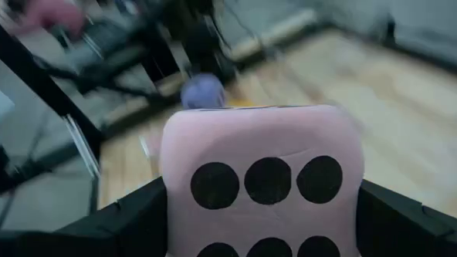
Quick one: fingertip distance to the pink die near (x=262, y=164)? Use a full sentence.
The gap between the jaw tips and the pink die near (x=262, y=164) is about 28 mm.
